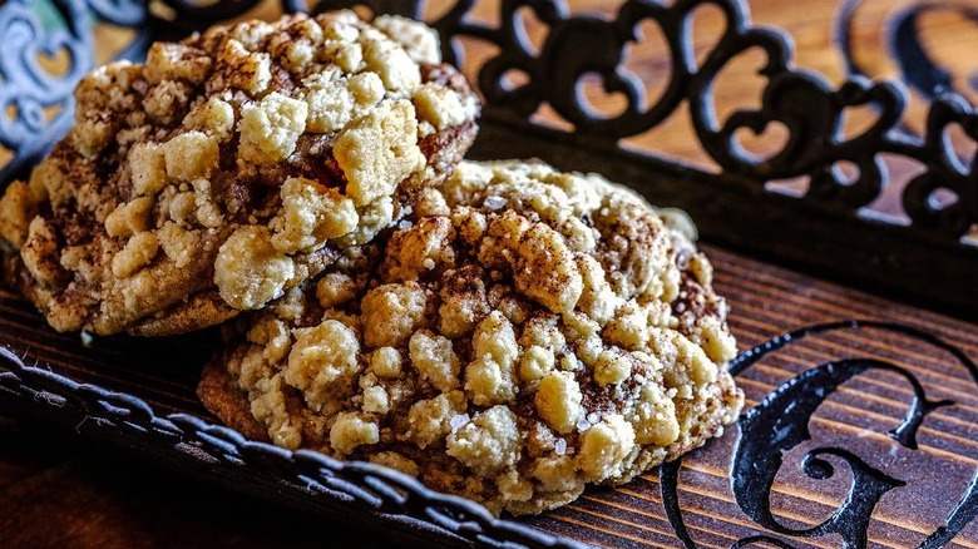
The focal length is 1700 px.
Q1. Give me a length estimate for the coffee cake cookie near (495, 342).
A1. 3.5 inches.

